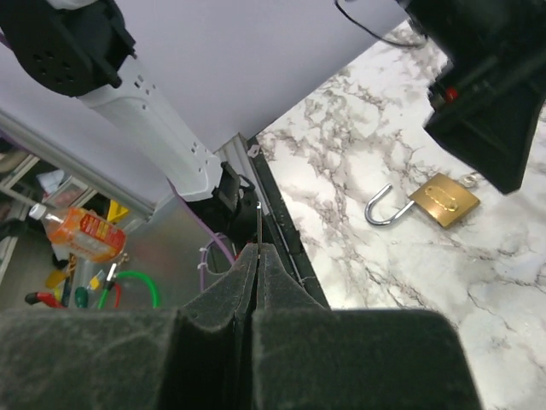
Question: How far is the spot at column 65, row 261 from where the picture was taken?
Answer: It's 252.1 cm away.

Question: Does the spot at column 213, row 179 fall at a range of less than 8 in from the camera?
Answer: No

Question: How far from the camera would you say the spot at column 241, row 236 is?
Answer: 55.6 cm, roughly.

